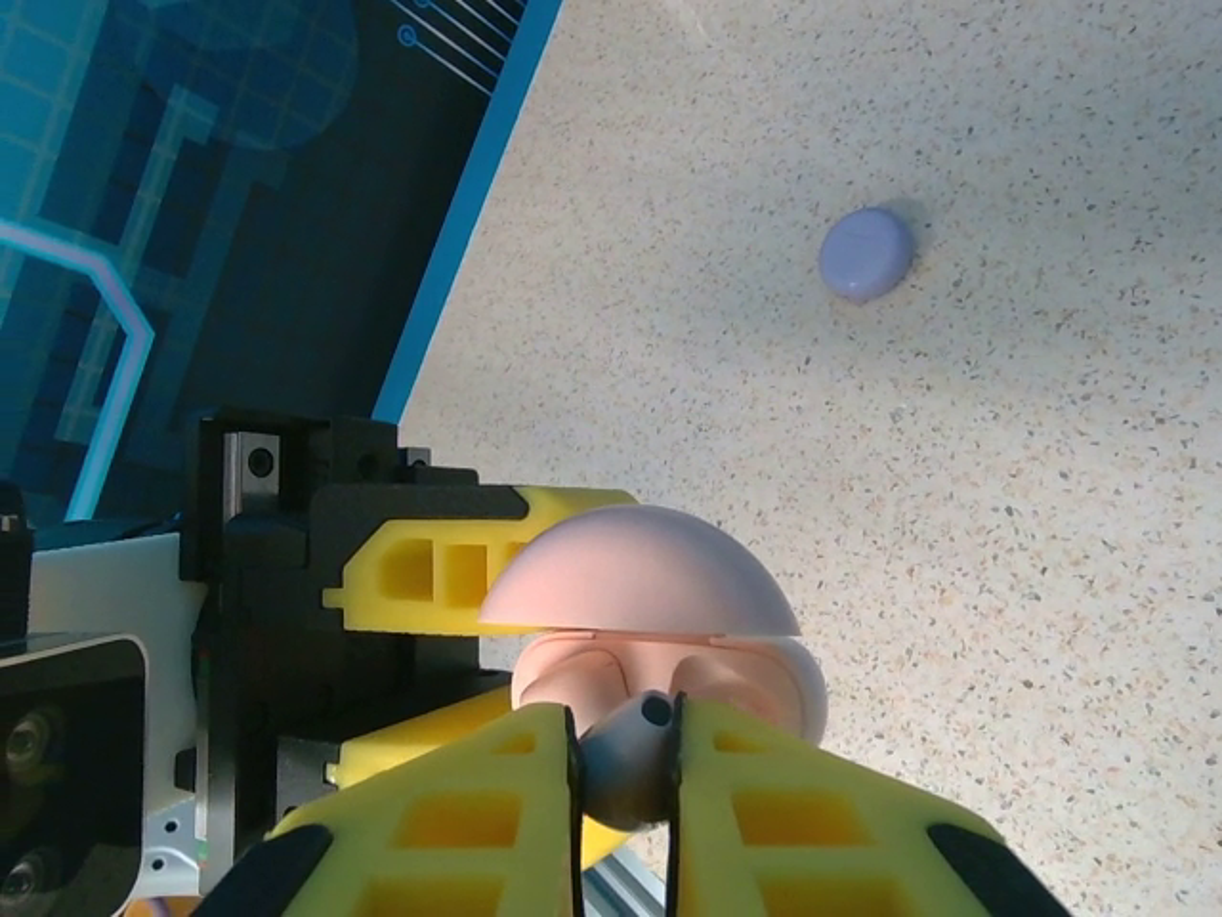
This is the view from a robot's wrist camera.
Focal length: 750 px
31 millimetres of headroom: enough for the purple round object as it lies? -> yep
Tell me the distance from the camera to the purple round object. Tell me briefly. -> The depth of the purple round object is 388 millimetres.
